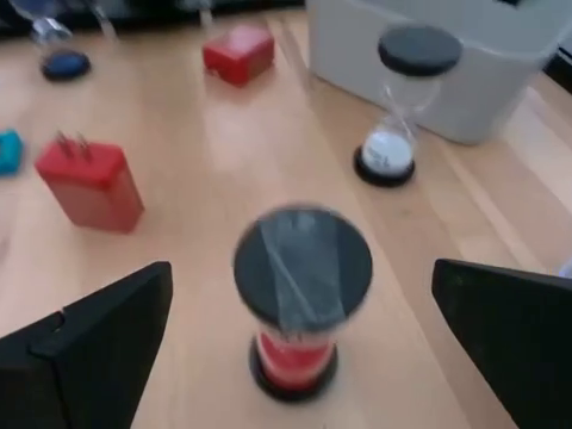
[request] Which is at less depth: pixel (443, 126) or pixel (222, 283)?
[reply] Pixel (222, 283), I think.
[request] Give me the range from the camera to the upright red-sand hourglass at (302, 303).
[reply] It's about 121 mm away.
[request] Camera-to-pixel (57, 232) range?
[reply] Roughly 253 mm from the viewpoint.
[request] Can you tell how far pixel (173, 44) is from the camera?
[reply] I'd estimate 408 mm.
